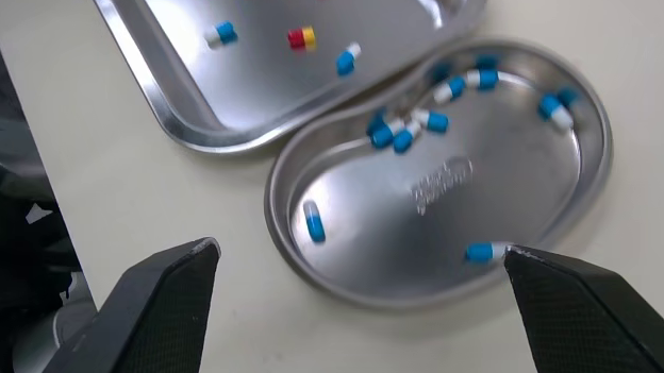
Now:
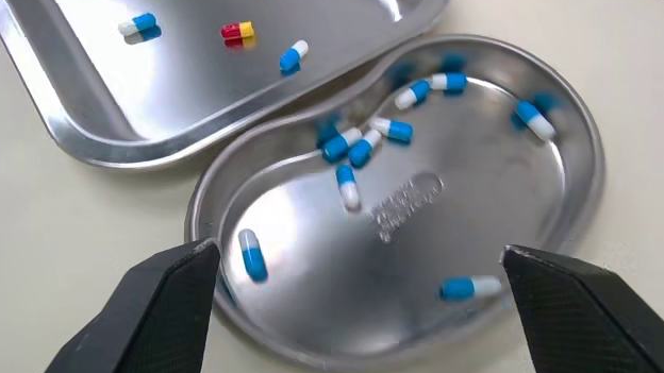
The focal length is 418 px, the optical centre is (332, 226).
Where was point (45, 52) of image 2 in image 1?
[150, 58]
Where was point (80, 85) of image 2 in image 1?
[176, 84]
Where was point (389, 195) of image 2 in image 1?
[426, 175]
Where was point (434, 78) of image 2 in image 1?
[469, 75]
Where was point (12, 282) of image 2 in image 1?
[133, 238]
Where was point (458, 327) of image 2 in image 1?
[475, 279]
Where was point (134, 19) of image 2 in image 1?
[216, 27]
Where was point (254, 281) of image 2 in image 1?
[315, 242]
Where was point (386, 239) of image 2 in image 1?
[422, 211]
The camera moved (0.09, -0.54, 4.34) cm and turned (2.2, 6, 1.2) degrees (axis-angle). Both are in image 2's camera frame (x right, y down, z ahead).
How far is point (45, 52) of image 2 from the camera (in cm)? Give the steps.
In image 1: (150, 58)
Lens distortion: small
Without the rotation = (150, 58) rotated by (-2.2, -6, -1.2) degrees = (95, 72)
Parallax in x = 95 − 45 = 50 px
Pixels from centre = 95 − 332 = -237 px
Depth = (focal length × move right − pixels from centre × move ahead) ÷ parallax = (418 × 0.09 − (-237) × 4.34) ÷ 50 = (37.62 − (-1028.58)) ÷ 50 = 1066.2 ÷ 50 = 21.3 cm
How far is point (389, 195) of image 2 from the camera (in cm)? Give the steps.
In image 1: (426, 175)
Lens distortion: small
Without the rotation = (426, 175) rotated by (-2.2, -6, -1.2) degrees = (380, 191)
Parallax in x = 380 − 389 = -9 px, too small to triangulate
Estimated depth ≈ 18.6 cm
